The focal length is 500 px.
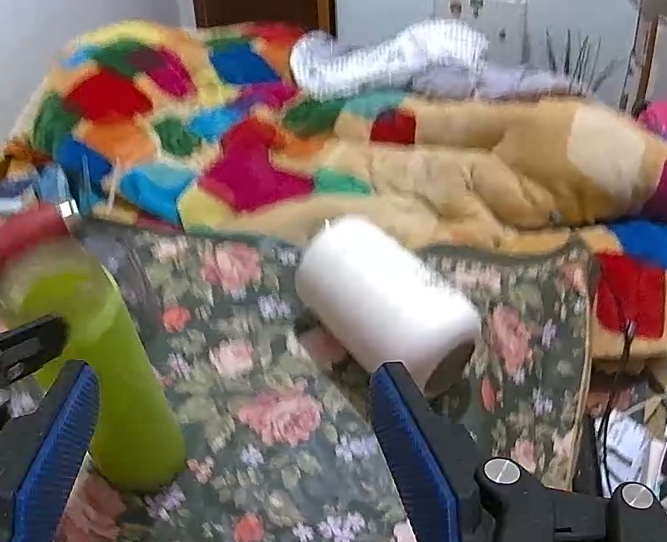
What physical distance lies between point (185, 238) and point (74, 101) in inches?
20.42

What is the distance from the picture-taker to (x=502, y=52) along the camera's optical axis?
168.4cm

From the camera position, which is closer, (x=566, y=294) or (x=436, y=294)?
(x=436, y=294)

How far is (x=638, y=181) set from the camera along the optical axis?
0.623 meters

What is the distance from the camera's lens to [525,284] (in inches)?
19.00

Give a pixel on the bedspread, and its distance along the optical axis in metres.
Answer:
(285, 481), 0.315 metres

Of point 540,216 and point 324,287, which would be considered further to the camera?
point 540,216

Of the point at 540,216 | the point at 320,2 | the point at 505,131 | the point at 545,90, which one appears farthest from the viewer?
the point at 320,2

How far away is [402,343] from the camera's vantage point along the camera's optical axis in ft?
1.037

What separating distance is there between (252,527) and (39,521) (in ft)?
0.838

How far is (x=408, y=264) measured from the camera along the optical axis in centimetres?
35.2

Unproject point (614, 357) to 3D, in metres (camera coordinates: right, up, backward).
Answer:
(0.350, -0.106, -0.537)

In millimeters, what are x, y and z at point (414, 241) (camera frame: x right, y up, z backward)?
(107, 38, -650)

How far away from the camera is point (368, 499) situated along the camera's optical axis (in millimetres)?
306

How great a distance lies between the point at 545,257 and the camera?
579mm

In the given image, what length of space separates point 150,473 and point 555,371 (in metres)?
0.364

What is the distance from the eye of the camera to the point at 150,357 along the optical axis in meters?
0.388

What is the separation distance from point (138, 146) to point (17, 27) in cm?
124.5
